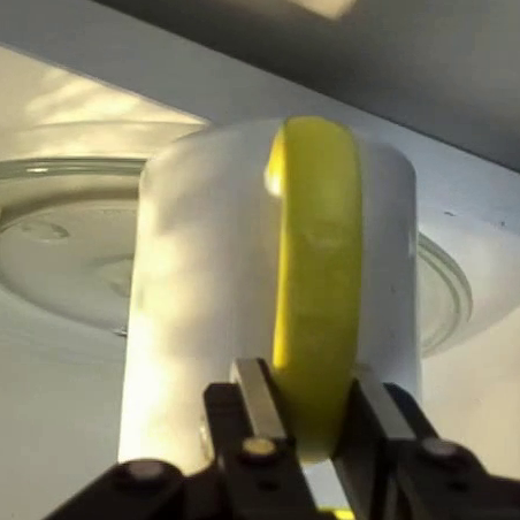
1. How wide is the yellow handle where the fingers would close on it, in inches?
0.6 inches.
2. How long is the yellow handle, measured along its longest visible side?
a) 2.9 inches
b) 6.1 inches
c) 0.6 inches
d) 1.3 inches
a) 2.9 inches
